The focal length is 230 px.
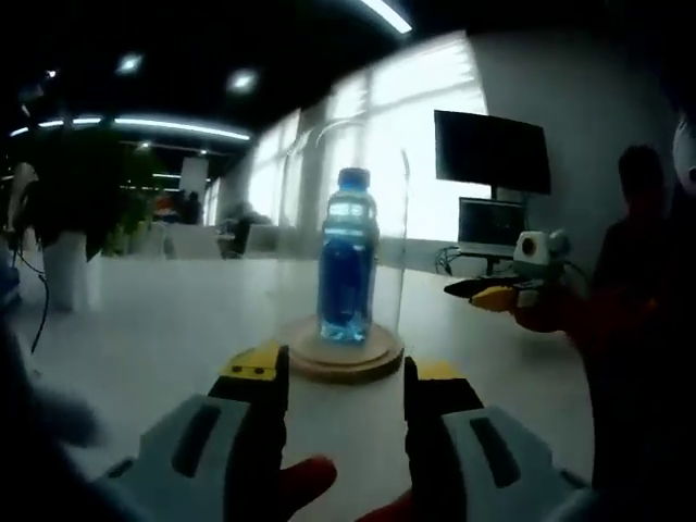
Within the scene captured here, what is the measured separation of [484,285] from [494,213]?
902 millimetres

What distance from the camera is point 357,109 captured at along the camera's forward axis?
2064 millimetres

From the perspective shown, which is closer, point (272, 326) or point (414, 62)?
point (272, 326)

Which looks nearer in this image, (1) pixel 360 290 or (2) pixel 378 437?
(2) pixel 378 437

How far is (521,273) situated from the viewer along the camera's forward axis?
0.876 ft

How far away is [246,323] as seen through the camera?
1.098ft

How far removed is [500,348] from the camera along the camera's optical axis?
0.28 metres

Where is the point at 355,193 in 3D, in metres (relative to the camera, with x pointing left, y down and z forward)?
(-0.001, -0.068, 0.253)

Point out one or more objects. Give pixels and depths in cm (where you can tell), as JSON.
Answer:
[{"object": "clear glass dome cover", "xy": [394, 218]}, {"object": "potted plant", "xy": [65, 212]}, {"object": "dark monitor", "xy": [492, 152], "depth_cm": 92.3}, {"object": "person", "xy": [642, 228]}, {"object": "blue Mizone bottle", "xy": [348, 259], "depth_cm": 25.5}]

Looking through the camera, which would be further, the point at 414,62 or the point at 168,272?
the point at 414,62

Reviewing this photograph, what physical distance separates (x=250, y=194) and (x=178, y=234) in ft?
9.96

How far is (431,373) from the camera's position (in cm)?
8.7

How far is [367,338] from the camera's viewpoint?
283 mm

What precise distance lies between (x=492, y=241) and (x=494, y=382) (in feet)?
3.17

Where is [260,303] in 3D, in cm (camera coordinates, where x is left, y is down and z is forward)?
(19.6, 10.5, 44.5)

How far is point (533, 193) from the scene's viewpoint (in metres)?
0.88

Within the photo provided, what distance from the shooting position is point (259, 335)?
29.7 centimetres

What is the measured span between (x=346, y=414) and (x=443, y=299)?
50.5cm
